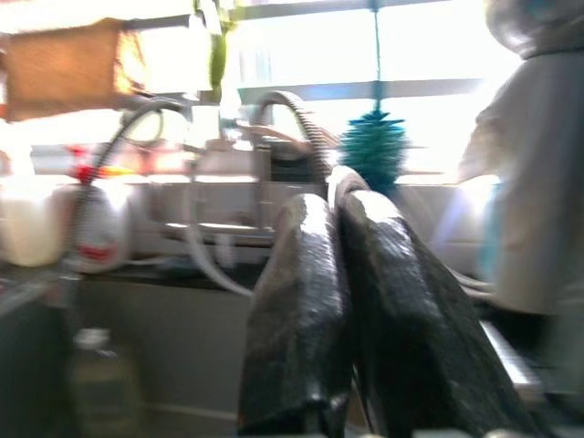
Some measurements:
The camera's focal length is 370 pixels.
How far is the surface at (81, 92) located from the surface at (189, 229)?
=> 293 millimeters
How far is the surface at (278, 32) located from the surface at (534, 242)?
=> 458 millimeters
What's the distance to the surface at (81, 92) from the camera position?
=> 573 millimeters
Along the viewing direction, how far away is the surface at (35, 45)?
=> 576 millimeters
